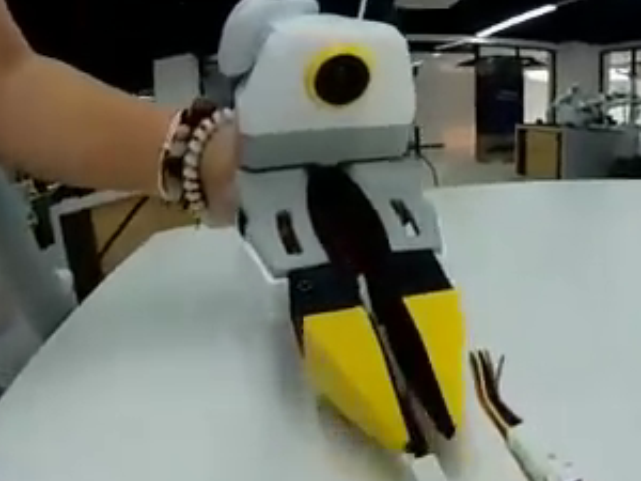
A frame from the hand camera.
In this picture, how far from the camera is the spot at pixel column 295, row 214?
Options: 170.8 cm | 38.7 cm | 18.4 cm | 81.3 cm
18.4 cm

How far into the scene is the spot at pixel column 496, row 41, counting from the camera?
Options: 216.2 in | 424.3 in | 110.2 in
216.2 in

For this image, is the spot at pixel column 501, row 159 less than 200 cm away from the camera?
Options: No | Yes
No

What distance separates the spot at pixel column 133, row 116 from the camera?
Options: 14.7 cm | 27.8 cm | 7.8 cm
27.8 cm

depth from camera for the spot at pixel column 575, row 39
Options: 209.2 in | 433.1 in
209.2 in

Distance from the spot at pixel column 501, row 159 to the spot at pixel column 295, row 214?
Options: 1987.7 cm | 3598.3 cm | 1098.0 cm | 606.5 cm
606.5 cm

